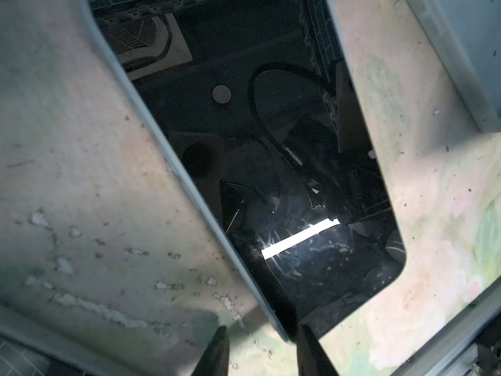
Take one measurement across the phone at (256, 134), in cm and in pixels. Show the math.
Real size ≈ 8.5 cm
Endpoints: (180, 180), (350, 79)
Size in pixels = √((350 − 180)² + (180 − 79)²) = 198 px
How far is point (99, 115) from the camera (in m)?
0.069
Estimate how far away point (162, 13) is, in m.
0.070
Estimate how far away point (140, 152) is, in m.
0.075
